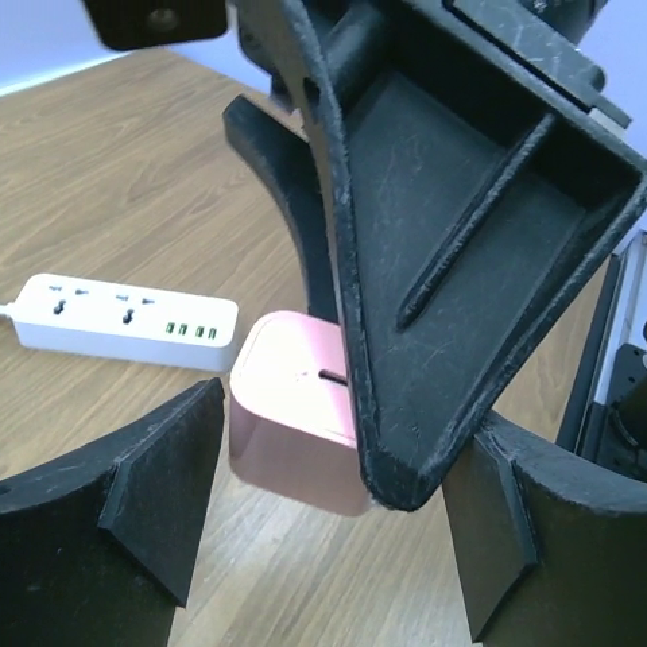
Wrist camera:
Operator: in the image, relative to the white power strip at (128, 317), is the plug at (289, 430) left or right?
Robot: right
Operator: In this wrist-camera image, is the white power strip at (128, 317) farther from the camera than the plug at (289, 430) or closer to it?
Robot: farther
Operator: To land on the white power strip at (128, 317), should the plug at (289, 430) move up or down on screen?
Robot: up
